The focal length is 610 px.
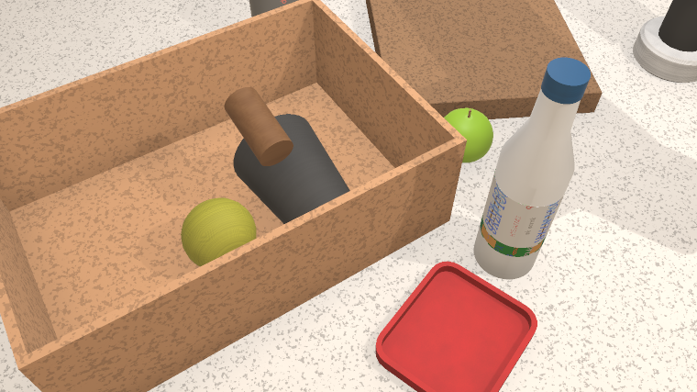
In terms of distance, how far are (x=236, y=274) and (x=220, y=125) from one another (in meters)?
0.281

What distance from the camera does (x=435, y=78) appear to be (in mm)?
714

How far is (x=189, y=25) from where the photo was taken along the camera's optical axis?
32.70 inches

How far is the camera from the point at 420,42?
75.5cm

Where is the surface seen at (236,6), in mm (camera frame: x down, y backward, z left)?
(-264, -857, 157)

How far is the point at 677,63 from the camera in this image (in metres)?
0.735

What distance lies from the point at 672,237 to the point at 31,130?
0.636 m

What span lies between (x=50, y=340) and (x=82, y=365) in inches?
3.57

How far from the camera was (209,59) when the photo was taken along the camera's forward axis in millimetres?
641

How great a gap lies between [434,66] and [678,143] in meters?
0.293

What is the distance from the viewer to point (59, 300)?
570 mm

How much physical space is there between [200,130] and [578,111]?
443 mm

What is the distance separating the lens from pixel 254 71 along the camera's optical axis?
2.251 feet

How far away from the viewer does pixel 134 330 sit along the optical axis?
0.450 metres

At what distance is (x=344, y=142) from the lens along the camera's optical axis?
69.2 cm

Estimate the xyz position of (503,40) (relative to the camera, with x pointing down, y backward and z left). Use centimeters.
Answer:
(-19.3, -75.8, -19.4)

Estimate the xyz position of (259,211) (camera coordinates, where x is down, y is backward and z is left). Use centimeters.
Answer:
(1.6, -63.2, 9.2)
